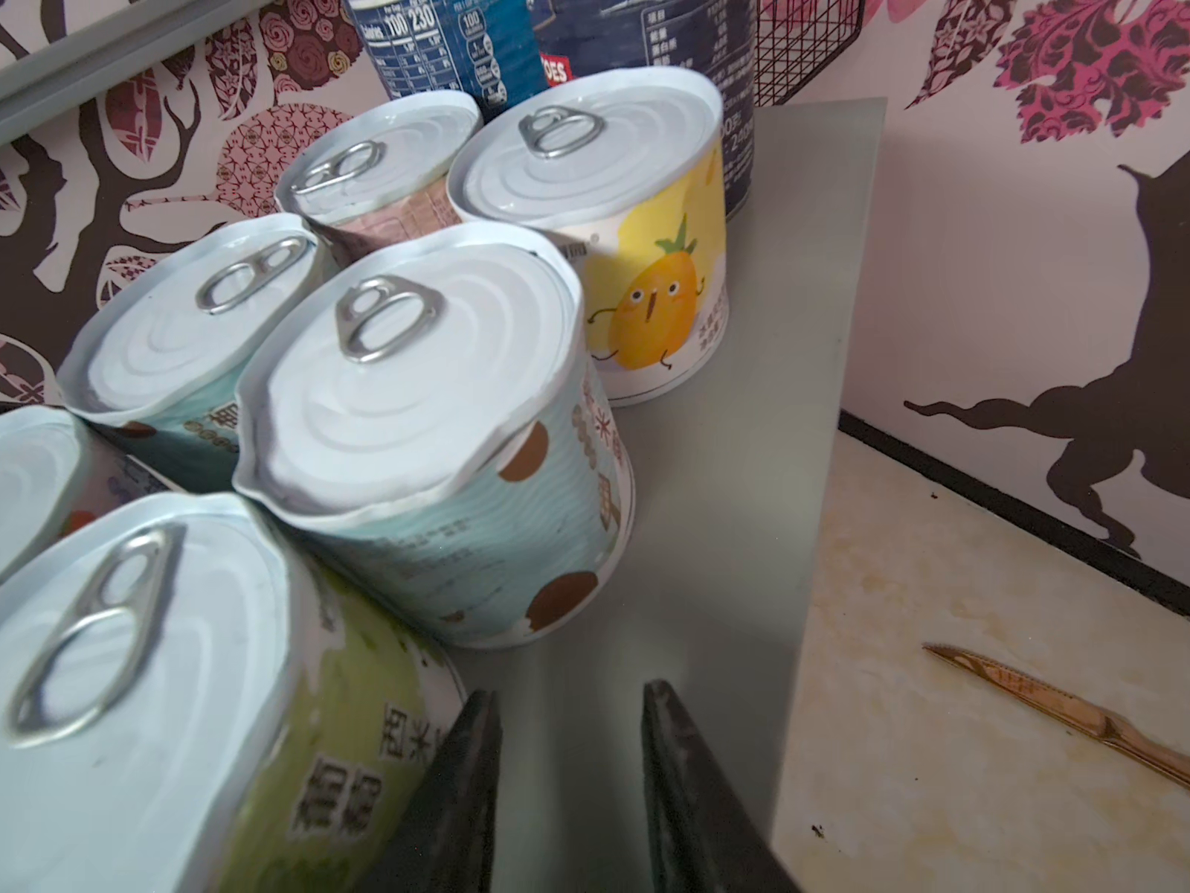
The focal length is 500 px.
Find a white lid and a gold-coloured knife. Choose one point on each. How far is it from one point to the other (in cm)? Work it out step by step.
White lid: pixel (655, 109), depth: about 13.5 cm
Gold-coloured knife: pixel (1101, 723), depth: about 34.1 cm
Gap across the image: about 43.6 cm
Depth gap = 34.1 - 13.5 = 20.6 cm
Distance = sqrt(gap across the image^2 + depth gap^2) = sqrt(43.6^2 + 20.6^2) = 48.2 cm
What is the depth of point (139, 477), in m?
0.121
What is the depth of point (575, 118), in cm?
14.4
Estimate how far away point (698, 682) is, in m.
0.106
